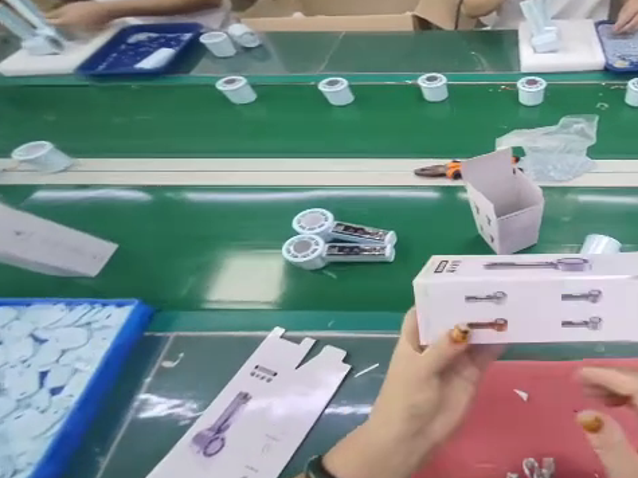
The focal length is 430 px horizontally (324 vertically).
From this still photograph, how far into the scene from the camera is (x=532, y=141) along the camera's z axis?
593 millimetres

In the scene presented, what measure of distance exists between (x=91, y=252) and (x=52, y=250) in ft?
0.19

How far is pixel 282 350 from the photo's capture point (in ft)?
2.29

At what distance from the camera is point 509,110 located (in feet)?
2.81

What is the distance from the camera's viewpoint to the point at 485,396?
0.54 meters

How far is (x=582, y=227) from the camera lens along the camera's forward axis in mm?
862

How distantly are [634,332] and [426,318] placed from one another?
0.16 metres

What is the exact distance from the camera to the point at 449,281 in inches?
12.69

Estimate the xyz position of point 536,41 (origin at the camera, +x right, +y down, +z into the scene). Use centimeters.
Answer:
(46.4, -61.6, 84.8)

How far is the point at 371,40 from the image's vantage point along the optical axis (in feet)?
3.62

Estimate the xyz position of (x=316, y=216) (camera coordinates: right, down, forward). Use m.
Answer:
(-0.004, -0.048, 0.758)

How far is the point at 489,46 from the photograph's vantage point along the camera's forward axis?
3.414 feet

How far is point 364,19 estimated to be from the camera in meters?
1.53

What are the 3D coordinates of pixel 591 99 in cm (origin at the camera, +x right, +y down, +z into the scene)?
(54.7, -39.6, 75.5)
